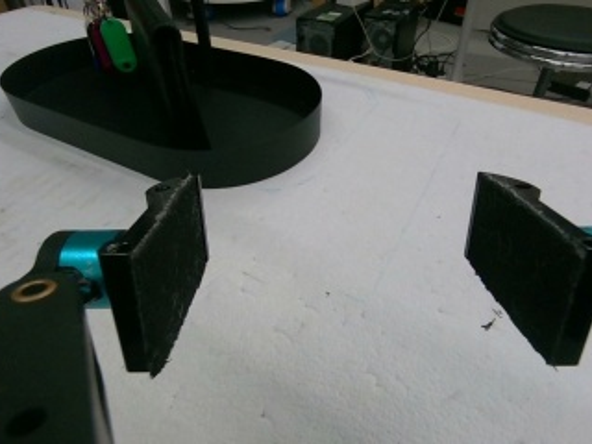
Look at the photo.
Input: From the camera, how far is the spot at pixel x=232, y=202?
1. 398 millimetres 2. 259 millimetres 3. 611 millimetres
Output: 2.
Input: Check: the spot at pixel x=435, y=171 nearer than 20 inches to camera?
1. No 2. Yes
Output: 2.
